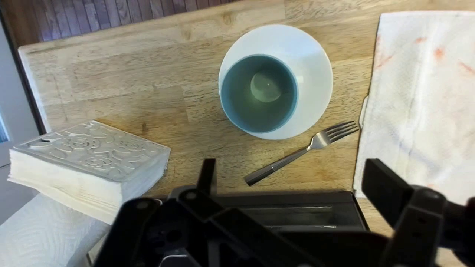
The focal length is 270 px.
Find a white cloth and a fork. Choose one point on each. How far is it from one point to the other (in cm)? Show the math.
White cloth: at (415, 111), depth ≈ 40.2 cm
Fork: at (282, 163), depth ≈ 46.1 cm
Gap in the image plane ≈ 20.5 cm
Depth gap = 46.1 - 40.2 = 5.9 cm
Distance = √(gap in the image plane² + depth gap²) = √(20.5² + 5.9²) = 21.3 cm
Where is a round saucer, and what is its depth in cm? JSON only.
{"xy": [315, 81], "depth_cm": 41.2}
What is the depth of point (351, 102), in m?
0.419
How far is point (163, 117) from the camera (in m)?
0.475
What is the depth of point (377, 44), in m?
0.389
